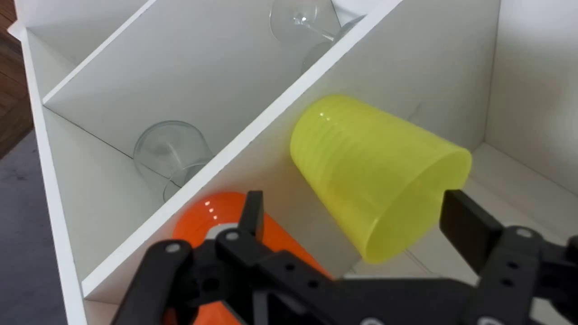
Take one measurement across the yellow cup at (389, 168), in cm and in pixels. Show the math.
Real size ≈ 10.1 cm
Edge pixels: (335, 95), (432, 226)
Size in the image = √((432 - 335)² + (226 - 95)²) = 163 px
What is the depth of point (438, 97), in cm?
30.1
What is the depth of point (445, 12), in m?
0.236
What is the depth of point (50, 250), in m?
1.776
